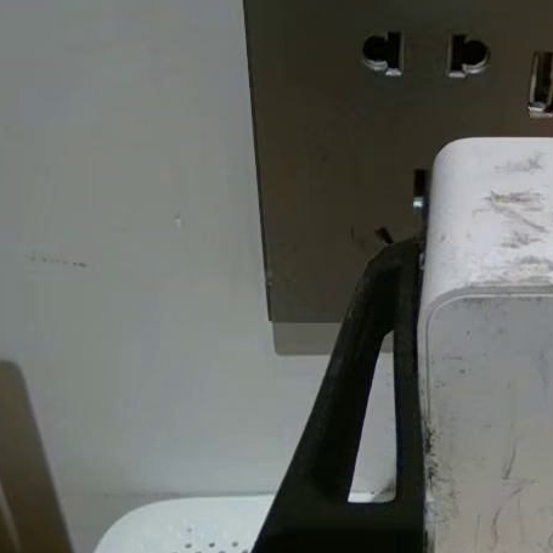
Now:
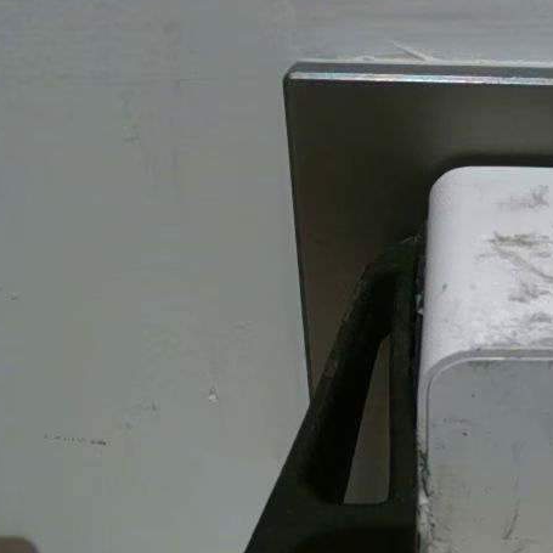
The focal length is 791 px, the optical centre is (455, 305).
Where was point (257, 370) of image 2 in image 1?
[215, 197]
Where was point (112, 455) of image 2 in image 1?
[91, 279]
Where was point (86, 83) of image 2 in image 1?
out of view
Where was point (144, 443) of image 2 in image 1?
[118, 267]
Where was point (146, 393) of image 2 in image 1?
[121, 219]
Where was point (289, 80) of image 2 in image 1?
out of view
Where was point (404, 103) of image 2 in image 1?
out of view
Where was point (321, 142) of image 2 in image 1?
out of view
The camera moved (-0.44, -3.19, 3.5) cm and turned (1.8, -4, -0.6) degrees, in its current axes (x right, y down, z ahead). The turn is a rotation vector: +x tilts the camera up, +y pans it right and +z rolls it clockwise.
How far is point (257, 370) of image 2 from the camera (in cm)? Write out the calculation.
Same point in image 1: (215, 197)
Lens distortion: small
Without the rotation = (215, 197) rotated by (-1.8, 4, 0.6) degrees = (276, 222)
Parallax in y = 222 - 370 = -148 px
Pixels from centre = 222 - 305 = -83 px
Depth = (focal length * move down - pixels from centre * move ahead) / parallax = (791 * (-3.19) - (-83) * 3.5) / (-148) = (-2523.29 - (-290.5)) / (-148) = -2232.79 / (-148) = 15.1 cm
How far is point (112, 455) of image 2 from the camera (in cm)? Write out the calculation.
Same point in image 1: (91, 279)
Lens distortion: small
Without the rotation = (91, 279) rotated by (-1.8, 4, 0.6) degrees = (156, 301)
Parallax in y = 301 - 455 = -154 px
Pixels from centre = 301 - 305 = -4 px
Depth = (focal length * move down - pixels from centre * move ahead) / parallax = (791 * (-3.19) - (-4) * 3.5) / (-154) = (-2523.29 - (-14)) / (-154) = -2509.29 / (-154) = 16.3 cm
